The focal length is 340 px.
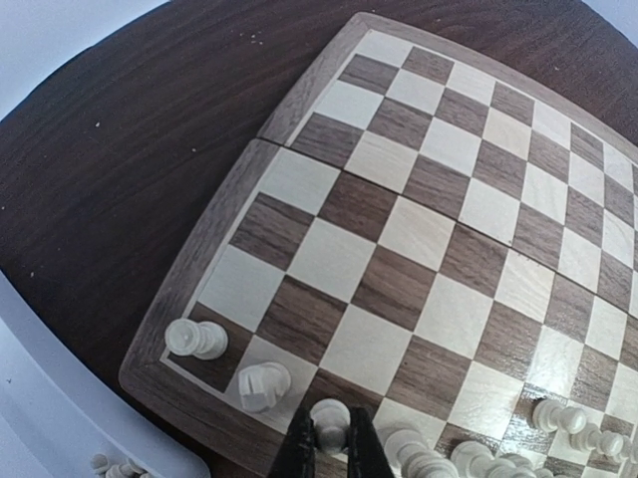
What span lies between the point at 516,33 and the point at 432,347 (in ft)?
1.026

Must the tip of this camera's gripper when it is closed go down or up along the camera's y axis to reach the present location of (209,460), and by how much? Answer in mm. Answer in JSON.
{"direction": "down", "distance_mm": 55}

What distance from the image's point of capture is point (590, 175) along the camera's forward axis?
0.167 metres

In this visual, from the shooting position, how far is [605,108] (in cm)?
22.2

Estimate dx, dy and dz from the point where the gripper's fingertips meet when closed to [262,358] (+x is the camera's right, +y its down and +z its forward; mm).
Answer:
(-29, -6, 42)

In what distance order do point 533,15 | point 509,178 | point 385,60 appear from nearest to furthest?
point 509,178 < point 385,60 < point 533,15

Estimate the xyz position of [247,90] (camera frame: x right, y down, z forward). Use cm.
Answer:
(-5.7, -11.2, 21.4)

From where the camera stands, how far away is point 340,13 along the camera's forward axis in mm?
247

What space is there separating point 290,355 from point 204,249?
6.3 centimetres

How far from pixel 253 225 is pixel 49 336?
14.7 cm

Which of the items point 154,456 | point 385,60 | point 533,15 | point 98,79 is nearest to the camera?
point 154,456

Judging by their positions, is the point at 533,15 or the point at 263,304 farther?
the point at 533,15

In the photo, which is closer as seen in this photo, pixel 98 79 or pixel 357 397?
pixel 357 397

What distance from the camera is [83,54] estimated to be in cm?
24.6

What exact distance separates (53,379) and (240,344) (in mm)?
97

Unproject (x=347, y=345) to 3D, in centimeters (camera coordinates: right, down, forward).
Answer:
(0.8, 4.1, 13.7)

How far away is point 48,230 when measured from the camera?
18.1 centimetres

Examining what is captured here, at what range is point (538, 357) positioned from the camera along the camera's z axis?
0.133 meters

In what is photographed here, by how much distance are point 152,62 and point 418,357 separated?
0.971 feet

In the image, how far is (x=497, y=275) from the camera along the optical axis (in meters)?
0.146

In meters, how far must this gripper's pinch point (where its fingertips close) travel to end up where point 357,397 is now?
0.040

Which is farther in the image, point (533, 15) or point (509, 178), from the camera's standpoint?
point (533, 15)

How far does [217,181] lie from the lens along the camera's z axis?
19.0cm

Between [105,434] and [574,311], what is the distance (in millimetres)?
230

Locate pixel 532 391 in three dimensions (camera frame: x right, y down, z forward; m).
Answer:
(0.096, 0.068, 0.128)

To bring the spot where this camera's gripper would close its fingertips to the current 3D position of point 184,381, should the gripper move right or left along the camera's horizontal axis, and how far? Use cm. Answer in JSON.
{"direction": "left", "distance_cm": 6.4}

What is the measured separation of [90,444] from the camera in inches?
5.34
